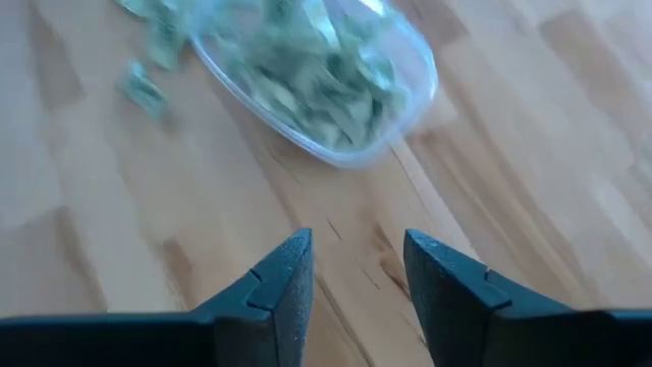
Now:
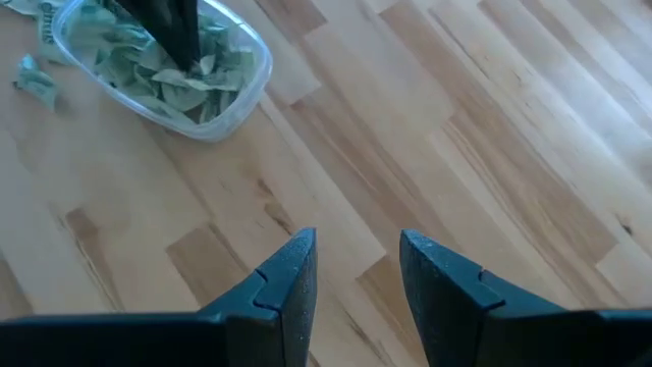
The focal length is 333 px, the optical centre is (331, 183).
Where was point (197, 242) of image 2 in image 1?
hidden
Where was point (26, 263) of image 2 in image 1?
[118, 292]
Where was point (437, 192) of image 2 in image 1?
[604, 268]
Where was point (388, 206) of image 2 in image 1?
[536, 279]
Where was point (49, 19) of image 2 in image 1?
[164, 22]
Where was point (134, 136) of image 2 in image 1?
[237, 158]
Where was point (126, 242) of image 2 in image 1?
[221, 283]
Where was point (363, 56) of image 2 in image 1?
[513, 80]
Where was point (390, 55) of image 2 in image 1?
[549, 81]
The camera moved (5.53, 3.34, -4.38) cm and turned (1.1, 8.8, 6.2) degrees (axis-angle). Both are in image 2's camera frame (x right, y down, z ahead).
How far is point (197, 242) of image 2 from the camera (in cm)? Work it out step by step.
Match in image 1: hidden, so can't triangulate
Estimated depth: about 24.4 cm
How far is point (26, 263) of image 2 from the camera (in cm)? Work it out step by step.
Match in image 1: (118, 292)
Lens distortion: small
Corrected for the turn = (118, 292) rotated by (-1.1, -8.8, -6.2) degrees = (51, 341)
Shift in y = 341 - 263 = 78 px
Pixels from centre = 341 - 183 = 158 px
Depth = (focal length * move down - pixels from centre * move ahead) / shift = (333 * 3.34 - 158 * (-4.38)) / 78 = (1112.22 - (-692.04)) / 78 = 1804.26 / 78 = 23.1 cm
